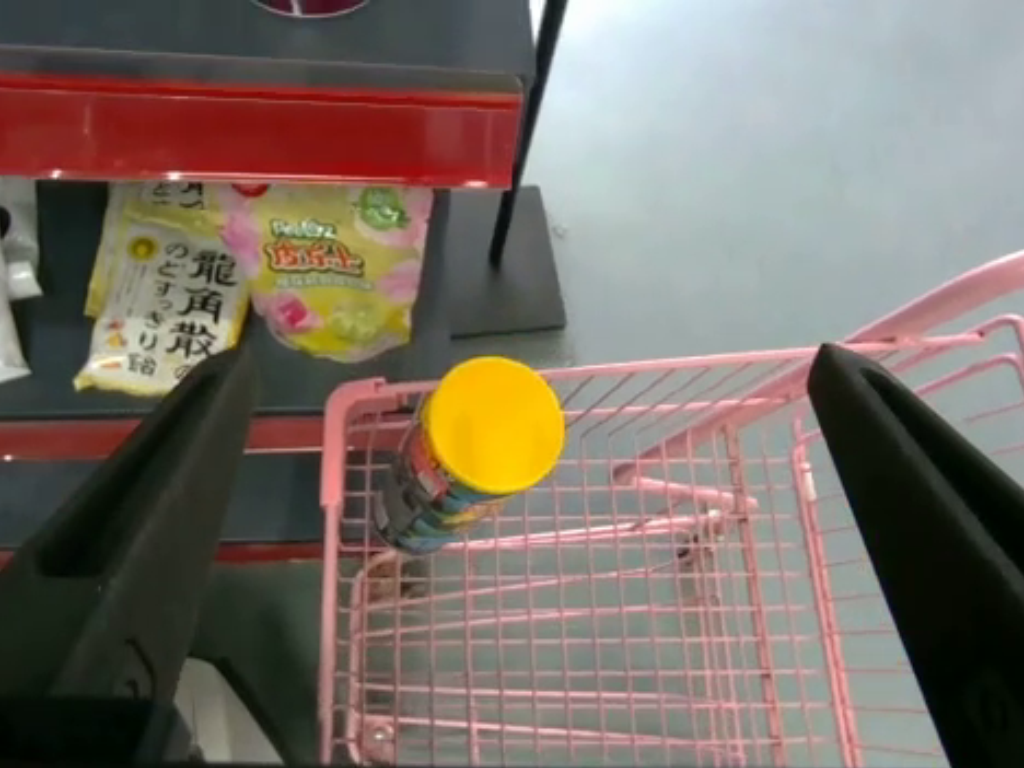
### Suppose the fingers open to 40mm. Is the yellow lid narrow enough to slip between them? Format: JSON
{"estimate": false}

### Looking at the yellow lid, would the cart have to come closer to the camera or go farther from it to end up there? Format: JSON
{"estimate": "closer"}

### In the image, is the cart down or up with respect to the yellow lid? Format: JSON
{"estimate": "down"}

